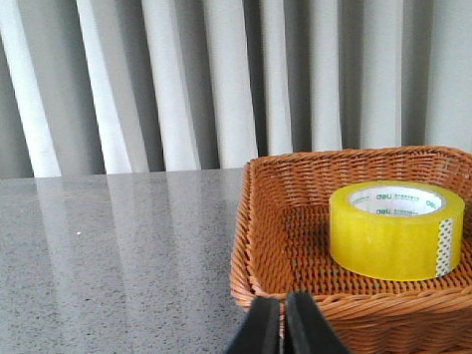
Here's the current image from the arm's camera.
To fit around the tape at (395, 229), the fingers should spread 0.11 m.
